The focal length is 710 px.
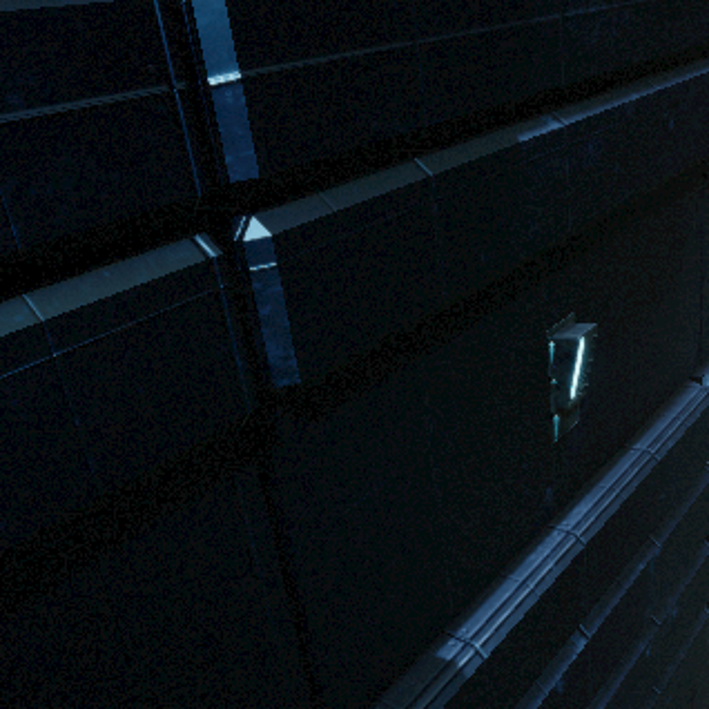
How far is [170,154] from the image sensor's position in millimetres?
2583

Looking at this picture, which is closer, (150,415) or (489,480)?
(150,415)

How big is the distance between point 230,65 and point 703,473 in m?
7.31

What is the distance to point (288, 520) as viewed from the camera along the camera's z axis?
357 cm

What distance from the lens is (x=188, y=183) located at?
266cm

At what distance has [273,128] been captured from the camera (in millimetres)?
2957

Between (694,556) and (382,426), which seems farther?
(694,556)

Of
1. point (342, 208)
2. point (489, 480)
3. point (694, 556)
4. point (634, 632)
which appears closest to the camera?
point (342, 208)

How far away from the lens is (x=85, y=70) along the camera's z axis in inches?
90.5

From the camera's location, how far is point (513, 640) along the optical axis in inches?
204

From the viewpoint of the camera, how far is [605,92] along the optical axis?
220 inches

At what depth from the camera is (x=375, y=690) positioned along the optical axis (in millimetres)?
4319

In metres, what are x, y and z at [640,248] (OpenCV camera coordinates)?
(2.37, -0.88, 6.62)

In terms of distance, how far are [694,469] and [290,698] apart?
556 centimetres

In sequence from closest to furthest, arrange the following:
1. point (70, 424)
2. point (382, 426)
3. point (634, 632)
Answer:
point (70, 424) → point (382, 426) → point (634, 632)

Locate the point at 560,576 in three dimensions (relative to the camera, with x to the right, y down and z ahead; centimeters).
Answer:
(152, 171, 564)

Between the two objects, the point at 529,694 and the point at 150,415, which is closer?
the point at 150,415

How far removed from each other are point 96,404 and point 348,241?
147cm

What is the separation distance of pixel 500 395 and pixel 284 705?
2.49m

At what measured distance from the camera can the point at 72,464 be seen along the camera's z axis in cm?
238

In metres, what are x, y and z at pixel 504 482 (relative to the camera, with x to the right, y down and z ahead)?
(1.03, 0.93, 5.26)

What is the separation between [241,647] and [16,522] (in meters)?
1.58

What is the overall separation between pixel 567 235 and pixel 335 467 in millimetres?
2426
